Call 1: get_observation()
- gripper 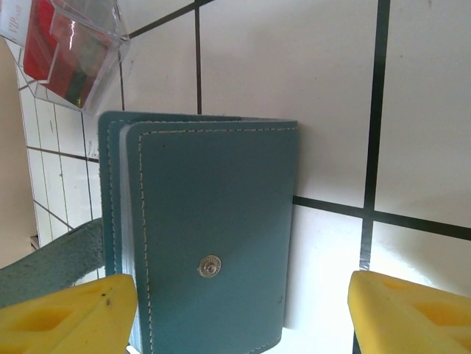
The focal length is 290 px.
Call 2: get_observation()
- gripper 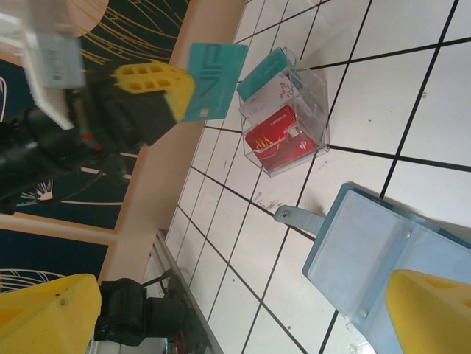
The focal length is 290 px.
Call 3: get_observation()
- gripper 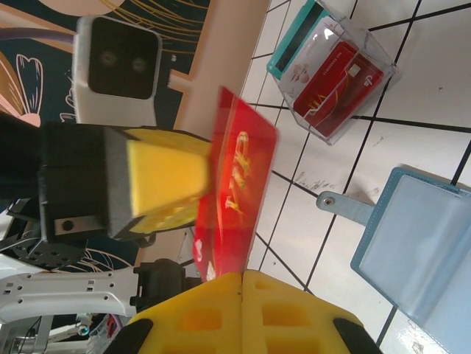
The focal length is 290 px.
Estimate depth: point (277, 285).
7.9 cm.

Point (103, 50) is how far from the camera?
16.7 cm.

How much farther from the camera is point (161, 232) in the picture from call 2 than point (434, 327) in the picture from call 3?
56.9 cm.

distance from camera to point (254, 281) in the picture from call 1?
12.3 cm.

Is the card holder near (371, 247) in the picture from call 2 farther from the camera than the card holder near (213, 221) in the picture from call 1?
Yes.

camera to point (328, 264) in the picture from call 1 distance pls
12.4 cm.

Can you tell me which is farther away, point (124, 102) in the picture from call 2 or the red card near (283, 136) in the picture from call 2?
The red card near (283, 136) in the picture from call 2.

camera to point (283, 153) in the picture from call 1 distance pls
11.9 cm.

